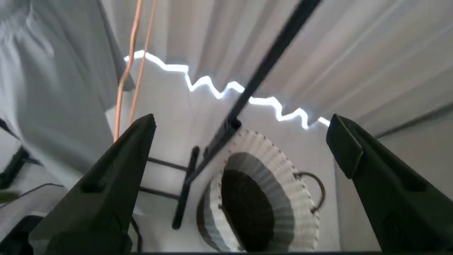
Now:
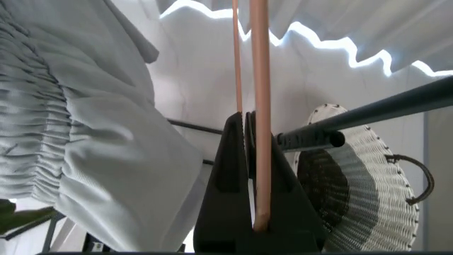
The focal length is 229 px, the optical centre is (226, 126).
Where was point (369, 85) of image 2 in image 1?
[291, 134]
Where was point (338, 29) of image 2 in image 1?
[266, 89]
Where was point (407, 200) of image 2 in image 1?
[311, 210]
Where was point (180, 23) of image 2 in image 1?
[137, 70]
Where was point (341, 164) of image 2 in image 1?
[266, 192]
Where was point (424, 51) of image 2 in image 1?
[325, 109]
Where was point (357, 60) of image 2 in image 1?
[282, 114]
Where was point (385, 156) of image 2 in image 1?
[293, 174]
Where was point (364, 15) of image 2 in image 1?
[281, 79]
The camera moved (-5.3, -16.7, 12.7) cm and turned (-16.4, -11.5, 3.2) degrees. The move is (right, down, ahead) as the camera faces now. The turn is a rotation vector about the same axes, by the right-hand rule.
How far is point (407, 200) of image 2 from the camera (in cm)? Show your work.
Same point in image 1: (311, 210)
Lens distortion: small
With the camera's turn undone = (311, 210) rotated by (16.4, 11.5, -3.2) degrees = (364, 139)
Shift in y = 139 − 200 = -61 px
Pixels from centre = 139 − 126 = 13 px
Depth = (focal length × move down − pixels from centre × move ahead) / shift = (229 × (-16.7) − 13 × 12.7) / (-61) = (-3824.3 − 165.1) / (-61) = -3989.4 / (-61) = 65.4 cm
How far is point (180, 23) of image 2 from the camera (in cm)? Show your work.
Same point in image 1: (137, 70)
Lens distortion: small
With the camera's turn undone = (137, 70) rotated by (16.4, 11.5, -3.2) degrees = (175, 3)
Shift in y = 3 − 23 = -20 px
Pixels from centre = 3 − 126 = -123 px
Depth = (focal length × move down − pixels from centre × move ahead) / shift = (229 × (-16.7) − (-123) × 12.7) / (-20) = (-3824.3 − (-1562.1)) / (-20) = -2262.2 / (-20) = 113.1 cm
